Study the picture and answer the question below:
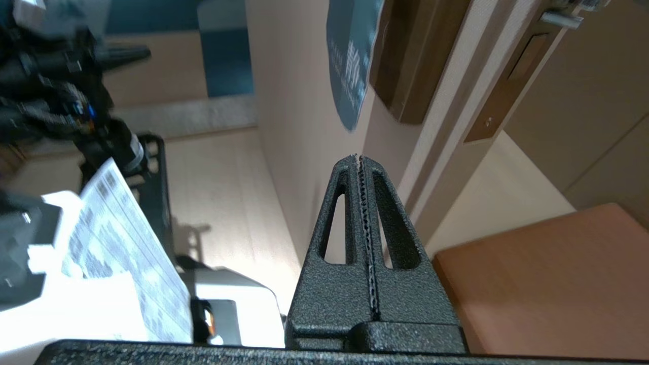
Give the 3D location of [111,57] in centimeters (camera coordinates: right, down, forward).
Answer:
(-31.5, -18.6, 47.6)

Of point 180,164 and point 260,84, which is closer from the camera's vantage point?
point 260,84

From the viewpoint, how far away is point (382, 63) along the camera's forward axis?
26.8 cm

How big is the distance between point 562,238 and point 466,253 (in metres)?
0.189

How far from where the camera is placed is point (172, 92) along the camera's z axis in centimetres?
158.7

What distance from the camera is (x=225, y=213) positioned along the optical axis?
1.196 m

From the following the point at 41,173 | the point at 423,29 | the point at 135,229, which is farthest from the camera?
the point at 41,173

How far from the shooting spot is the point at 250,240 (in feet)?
3.726

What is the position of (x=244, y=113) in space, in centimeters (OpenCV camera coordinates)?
(-37.6, -32.2, 149.9)

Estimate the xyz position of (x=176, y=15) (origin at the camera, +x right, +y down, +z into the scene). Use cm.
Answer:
(-93.9, -105.4, 204.1)

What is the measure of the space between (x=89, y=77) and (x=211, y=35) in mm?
1666

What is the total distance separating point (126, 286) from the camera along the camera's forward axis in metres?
0.269

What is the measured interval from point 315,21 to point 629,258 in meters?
0.665

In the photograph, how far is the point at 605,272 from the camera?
1.793 ft

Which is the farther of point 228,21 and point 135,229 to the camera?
point 228,21

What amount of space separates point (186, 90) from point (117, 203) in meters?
1.385

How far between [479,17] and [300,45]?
41.4cm

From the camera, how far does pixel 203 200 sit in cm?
122.4

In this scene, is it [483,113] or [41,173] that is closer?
[483,113]

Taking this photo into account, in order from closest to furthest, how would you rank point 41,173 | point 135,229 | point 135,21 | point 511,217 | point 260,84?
point 135,229
point 511,217
point 260,84
point 41,173
point 135,21

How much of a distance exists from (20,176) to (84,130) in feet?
3.622

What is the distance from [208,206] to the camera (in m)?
1.210

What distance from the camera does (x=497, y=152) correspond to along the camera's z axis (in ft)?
2.782
